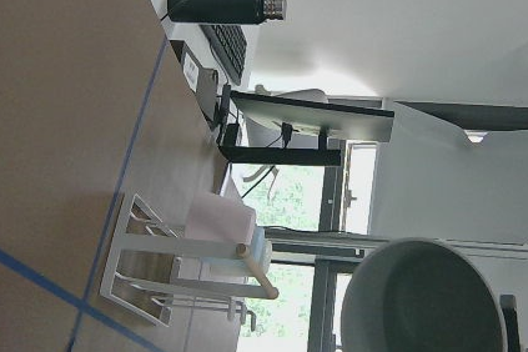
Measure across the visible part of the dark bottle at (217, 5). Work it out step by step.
Physical span ≈ 22.6 cm
Opposite edges: (167, 3), (284, 8)
Span in pixels = √((284 - 167)² + (8 - 3)²) = 117 px
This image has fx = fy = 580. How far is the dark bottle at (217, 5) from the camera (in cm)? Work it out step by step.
Depth = focal length × physical span / span in pixels = 580 × 22.6 / 117 = 112.0 cm
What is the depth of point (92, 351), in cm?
66.1
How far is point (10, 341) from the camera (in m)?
0.516
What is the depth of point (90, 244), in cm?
65.0
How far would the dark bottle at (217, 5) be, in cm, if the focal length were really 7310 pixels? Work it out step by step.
Depth = focal length × physical span / span in pixels = 7310 × 22.6 / 117 = 1412.0 cm
